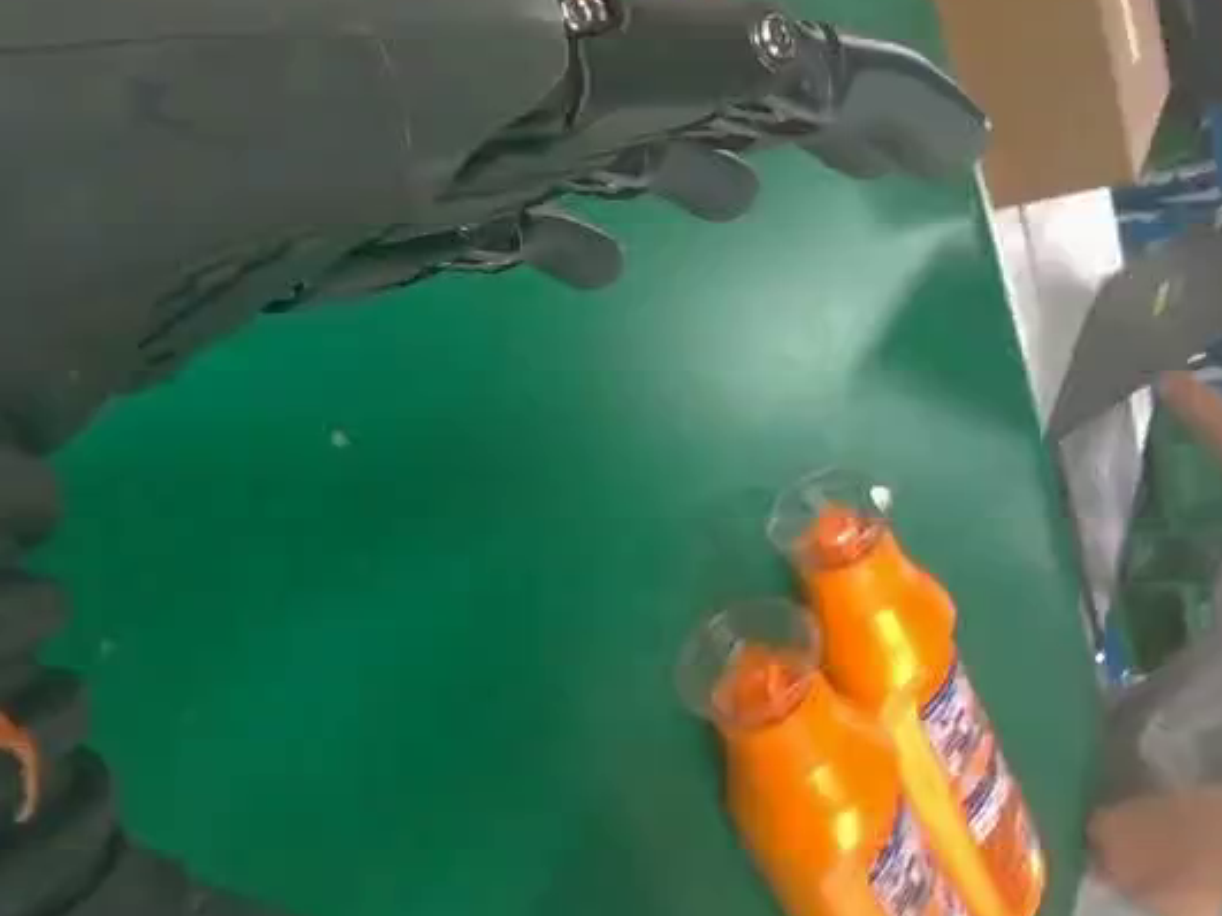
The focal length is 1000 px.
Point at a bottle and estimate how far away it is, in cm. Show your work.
Location: (822, 818)
Endpoints: (755, 854), (898, 785)
Size in the image = √((898 - 755)² + (854 - 785)²) = 159 px
Physical size ≈ 7.2 cm
Depth = focal length · physical size / size in the image = 1000 · 7.2 / 159 = 45.3 cm
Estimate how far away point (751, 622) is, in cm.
43.9
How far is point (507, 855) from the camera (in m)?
0.327
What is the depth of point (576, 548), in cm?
37.7
